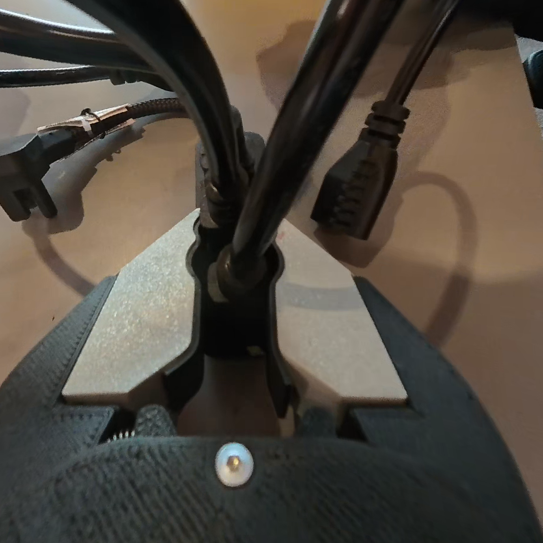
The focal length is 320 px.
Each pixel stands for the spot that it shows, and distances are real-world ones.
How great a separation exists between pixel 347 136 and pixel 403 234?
7.7 cm

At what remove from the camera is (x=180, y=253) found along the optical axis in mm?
100

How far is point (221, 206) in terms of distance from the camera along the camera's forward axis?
3.89 inches

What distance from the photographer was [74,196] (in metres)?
0.17

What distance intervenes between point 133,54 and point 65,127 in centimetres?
12.5

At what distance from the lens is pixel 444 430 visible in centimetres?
6.5

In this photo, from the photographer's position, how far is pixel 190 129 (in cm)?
19.6

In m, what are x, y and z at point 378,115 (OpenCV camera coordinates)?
(0.051, -0.077, 0.154)

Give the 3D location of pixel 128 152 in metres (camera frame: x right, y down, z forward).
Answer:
(-0.092, -0.078, 0.187)

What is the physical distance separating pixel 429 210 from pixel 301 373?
16.1 centimetres

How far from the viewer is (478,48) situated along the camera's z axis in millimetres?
240

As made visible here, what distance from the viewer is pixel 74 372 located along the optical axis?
0.07 metres

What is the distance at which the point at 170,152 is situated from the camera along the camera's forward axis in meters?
0.19

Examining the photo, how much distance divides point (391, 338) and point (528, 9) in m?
0.31

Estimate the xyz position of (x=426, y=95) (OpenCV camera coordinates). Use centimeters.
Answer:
(10.6, -12.4, 22.3)

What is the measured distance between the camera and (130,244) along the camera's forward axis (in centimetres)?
17.0

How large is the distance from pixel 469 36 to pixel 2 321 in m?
0.37
